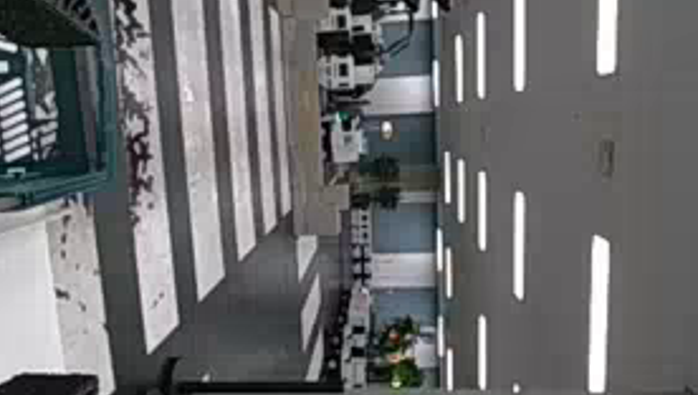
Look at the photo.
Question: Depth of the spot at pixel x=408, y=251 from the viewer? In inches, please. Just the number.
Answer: 530.6

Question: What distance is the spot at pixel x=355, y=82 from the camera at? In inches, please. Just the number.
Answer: 366.3

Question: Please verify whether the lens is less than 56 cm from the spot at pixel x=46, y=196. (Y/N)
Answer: Y

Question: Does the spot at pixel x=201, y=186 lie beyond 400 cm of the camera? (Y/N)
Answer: N

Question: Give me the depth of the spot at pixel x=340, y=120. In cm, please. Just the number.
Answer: 898.6

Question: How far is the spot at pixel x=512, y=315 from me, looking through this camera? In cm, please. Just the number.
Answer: 684.8

